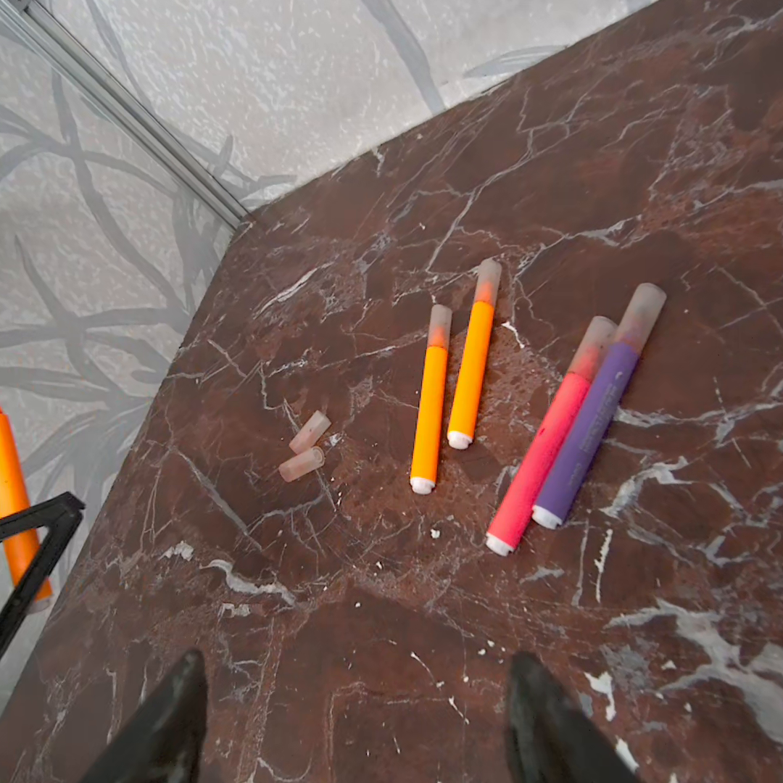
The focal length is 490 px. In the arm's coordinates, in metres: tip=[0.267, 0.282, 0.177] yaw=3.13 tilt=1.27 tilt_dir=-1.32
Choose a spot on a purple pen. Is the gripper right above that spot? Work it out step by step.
Purple pen: at (636, 327)
Spot straight below the gripper: (617, 755)
Gap right in the image ≈ 0.073 m
Gap up in the image ≈ 0.169 m
Image right, in the arm's axes = (cos(yaw), sin(yaw)) = (cos(3.13), sin(3.13)) = (-1.000, 0.012)
Image up, in the arm's axes = (-sin(yaw), cos(yaw)) = (-0.012, -1.000)
Move = gap right * image right + gap up * image up = 0.073 * (-1.000, 0.012) + 0.169 * (-0.012, -1.000) = (-0.075, -0.168) m
Target = tip + move = (0.267, 0.282) + (-0.075, -0.168) = (0.192, 0.114) m
Distance to move = sqrt((-0.075)^2 + (-0.168)^2) = 0.184 m
Lined up (within 0.02 m)? 0.184 >= 0.02, so no
